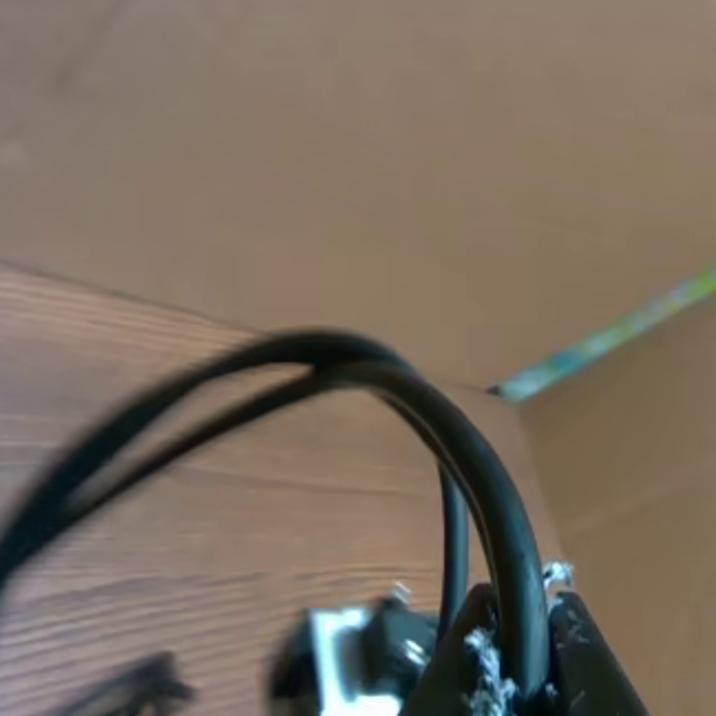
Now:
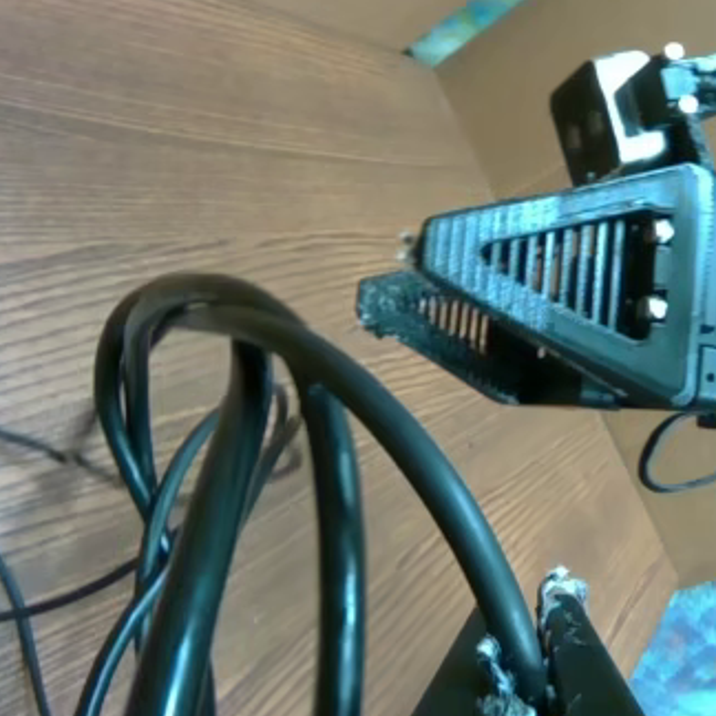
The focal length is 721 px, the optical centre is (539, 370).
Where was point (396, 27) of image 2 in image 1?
[484, 371]
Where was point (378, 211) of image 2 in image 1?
[427, 545]
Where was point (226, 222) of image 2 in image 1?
[268, 556]
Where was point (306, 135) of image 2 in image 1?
[371, 473]
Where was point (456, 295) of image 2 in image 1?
moved
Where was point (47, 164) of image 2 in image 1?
[124, 504]
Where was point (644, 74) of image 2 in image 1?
moved
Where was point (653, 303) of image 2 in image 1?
out of view
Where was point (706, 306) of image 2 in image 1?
out of view
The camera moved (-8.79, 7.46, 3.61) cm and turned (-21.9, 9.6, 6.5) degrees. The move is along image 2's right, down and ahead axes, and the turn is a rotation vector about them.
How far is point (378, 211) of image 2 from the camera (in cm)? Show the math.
Same point in image 1: (427, 545)
Lens distortion: small
With the camera's turn undone = (427, 545) rotated by (21.9, -9.6, -6.5) degrees = (307, 286)
Disparity in y = 286 - 211 = 75 px
Pixels from centre = 286 - 370 = -84 px
Depth = (focal length · move down - pixels from centre · move ahead) / disparity = (721 · 7.46 - (-84) · 3.61) / 75 = (5378.66 - (-303.24)) / 75 = 5681.9 / 75 = 75.8 cm
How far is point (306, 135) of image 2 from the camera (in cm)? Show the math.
Same point in image 1: (371, 473)
Lens distortion: small
With the camera's turn undone = (371, 473) rotated by (21.9, -9.6, -6.5) degrees = (230, 219)
Disparity in y = 219 - 135 = 84 px
Pixels from centre = 219 - 370 = -151 px
Depth = (focal length · move down - pixels from centre · move ahead) / disparity = (721 · 7.46 - (-151) · 3.61) / 84 = (5378.66 - (-545.11)) / 84 = 5923.77 / 84 = 70.5 cm
